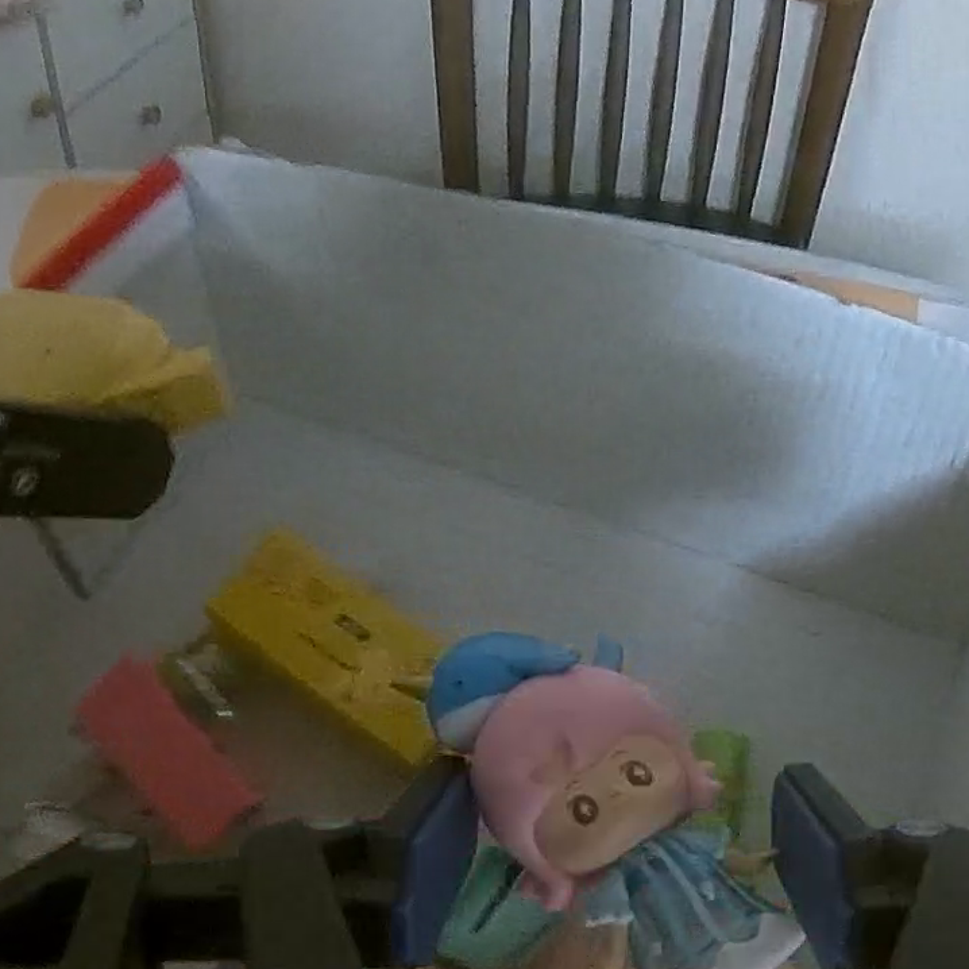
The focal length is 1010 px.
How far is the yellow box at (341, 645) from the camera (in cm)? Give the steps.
Actual span ≈ 3.1 cm
Endpoints: (309, 691), (378, 594)
Span in the image = √((378 − 309)² + (691 − 594)²) = 119 px
Depth = focal length × actual span ÷ span in the image = 1010 × 3.1 ÷ 119 = 26.3 cm
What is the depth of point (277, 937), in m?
0.072
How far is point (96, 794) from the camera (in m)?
0.251
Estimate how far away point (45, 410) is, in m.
0.136
